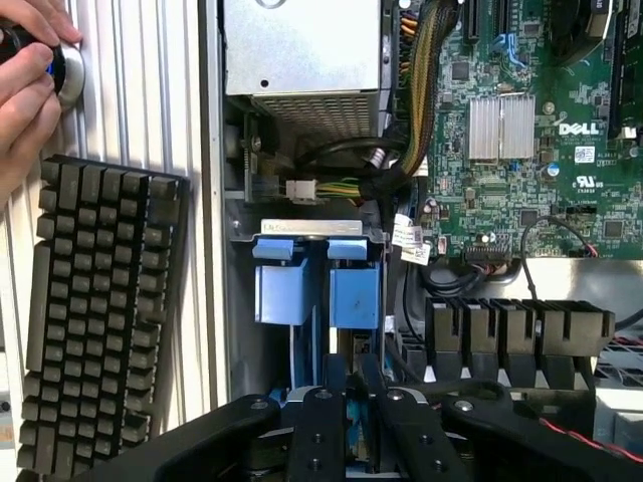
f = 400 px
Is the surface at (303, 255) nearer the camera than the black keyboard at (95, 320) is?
yes
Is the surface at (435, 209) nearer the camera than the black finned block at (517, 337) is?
no
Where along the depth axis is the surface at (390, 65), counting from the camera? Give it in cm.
roughly 27.4 cm
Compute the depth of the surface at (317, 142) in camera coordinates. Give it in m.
roughly 0.260 m
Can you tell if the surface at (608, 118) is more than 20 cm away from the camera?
yes
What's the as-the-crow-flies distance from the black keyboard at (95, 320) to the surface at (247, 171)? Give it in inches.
roughly 9.4 in
